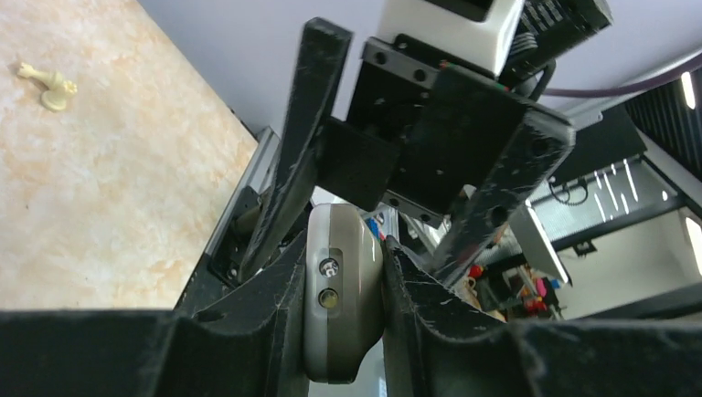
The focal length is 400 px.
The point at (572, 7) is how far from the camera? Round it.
~8 inches

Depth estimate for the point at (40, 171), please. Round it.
~16 inches

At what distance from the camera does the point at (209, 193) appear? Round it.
~24 inches

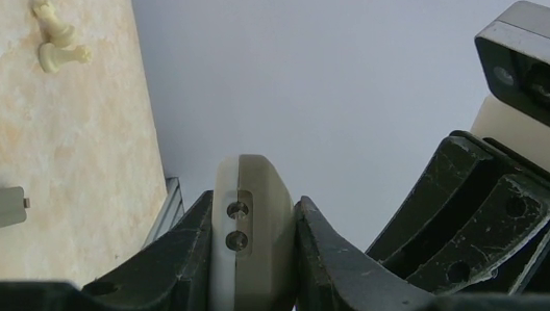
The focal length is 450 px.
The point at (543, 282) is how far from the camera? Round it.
~7 inches

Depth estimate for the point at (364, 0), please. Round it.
~27 inches

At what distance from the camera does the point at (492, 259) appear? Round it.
~7 inches

